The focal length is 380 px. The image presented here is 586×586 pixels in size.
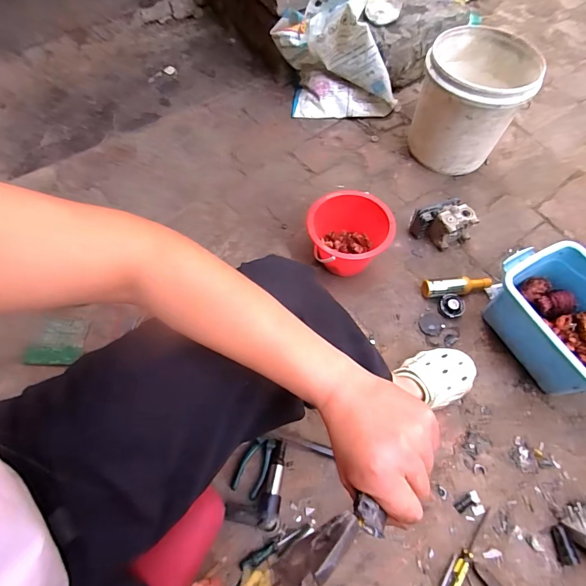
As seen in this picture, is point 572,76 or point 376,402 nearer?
point 376,402

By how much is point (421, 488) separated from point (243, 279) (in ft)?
0.71

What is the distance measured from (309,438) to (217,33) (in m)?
1.34

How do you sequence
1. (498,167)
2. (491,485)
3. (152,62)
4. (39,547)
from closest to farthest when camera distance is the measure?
(39,547), (491,485), (498,167), (152,62)

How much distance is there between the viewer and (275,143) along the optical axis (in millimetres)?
1111

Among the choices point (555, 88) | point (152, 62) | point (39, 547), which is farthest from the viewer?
point (152, 62)

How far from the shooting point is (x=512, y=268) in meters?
0.71

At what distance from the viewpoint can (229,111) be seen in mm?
1177

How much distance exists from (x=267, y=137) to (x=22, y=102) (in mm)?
767

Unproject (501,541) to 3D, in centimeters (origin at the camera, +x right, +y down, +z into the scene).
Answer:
(35.8, 42.7, 65.1)

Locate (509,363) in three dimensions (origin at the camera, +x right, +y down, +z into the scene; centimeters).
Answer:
(45.2, 14.7, 79.1)

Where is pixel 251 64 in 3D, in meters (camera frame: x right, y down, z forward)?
(-0.136, -0.744, 1.235)

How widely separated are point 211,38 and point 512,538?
1.59 meters

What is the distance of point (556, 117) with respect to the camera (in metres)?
1.10

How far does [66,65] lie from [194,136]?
0.53m

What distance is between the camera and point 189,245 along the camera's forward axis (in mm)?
323

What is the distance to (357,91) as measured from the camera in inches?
42.87

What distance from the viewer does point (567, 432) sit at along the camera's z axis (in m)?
0.73

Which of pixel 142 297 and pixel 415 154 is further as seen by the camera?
pixel 415 154

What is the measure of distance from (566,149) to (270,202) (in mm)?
830

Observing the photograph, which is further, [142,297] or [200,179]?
[200,179]

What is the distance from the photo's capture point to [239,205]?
101.2 centimetres

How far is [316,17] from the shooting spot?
99.3 centimetres
